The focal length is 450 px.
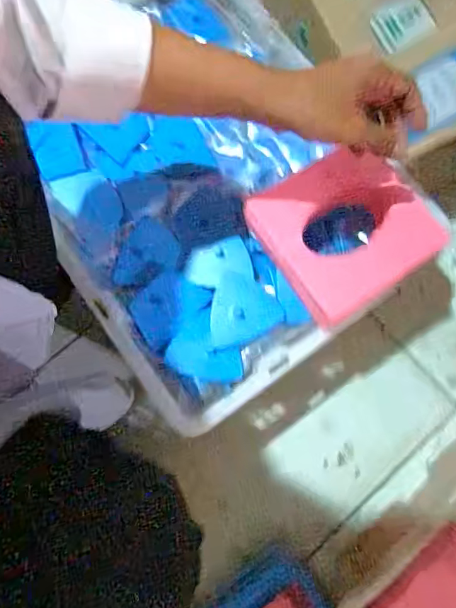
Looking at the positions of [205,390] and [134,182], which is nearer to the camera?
[205,390]

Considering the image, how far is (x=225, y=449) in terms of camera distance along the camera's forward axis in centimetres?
57.6

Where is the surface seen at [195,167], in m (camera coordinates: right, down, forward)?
(-0.037, -0.156, 0.513)

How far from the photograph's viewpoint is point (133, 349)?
46.4 cm

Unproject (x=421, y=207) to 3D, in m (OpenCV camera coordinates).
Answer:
(0.182, -0.091, 0.416)

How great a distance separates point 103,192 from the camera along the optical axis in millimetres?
514

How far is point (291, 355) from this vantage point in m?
0.441

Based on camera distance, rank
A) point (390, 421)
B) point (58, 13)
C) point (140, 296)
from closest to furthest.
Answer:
point (58, 13) → point (140, 296) → point (390, 421)

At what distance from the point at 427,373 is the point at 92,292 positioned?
430mm

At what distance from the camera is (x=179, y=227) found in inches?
19.91

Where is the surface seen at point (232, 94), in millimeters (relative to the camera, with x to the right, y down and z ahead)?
(3, -147, 310)

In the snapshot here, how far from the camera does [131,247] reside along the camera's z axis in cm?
50.1

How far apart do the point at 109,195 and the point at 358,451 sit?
432 mm

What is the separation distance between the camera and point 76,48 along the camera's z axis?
27.6 centimetres

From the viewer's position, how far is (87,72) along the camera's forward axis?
28.1 cm

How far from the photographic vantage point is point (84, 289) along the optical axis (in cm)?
47.3

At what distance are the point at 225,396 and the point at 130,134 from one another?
319mm

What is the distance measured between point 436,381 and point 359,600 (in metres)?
0.293

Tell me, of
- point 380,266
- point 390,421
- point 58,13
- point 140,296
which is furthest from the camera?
point 390,421

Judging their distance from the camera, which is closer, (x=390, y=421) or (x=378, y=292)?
(x=378, y=292)

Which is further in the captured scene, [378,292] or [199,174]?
[199,174]

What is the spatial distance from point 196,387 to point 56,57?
307 millimetres

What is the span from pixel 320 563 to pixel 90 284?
1.314ft
